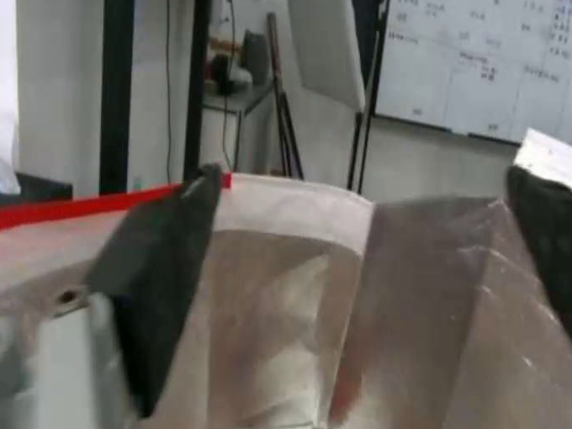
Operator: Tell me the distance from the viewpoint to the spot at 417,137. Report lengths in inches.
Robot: 109.3 inches
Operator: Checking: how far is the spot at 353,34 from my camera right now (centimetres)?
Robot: 150.0 centimetres
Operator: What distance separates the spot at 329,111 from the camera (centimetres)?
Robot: 280.7 centimetres
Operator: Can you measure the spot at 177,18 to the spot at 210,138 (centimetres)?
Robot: 68.1 centimetres
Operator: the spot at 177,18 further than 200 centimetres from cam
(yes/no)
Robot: No
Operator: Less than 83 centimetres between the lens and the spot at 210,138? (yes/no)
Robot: No
